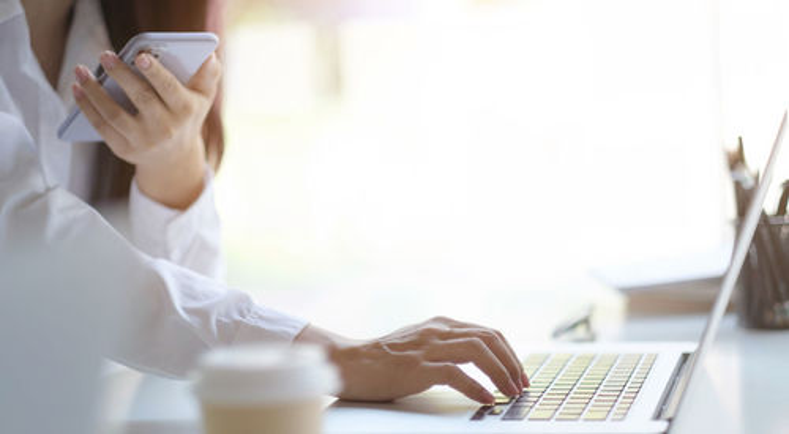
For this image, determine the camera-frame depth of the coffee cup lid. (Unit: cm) Approximately 80.5 cm
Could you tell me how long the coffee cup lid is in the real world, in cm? Approximately 8.0 cm
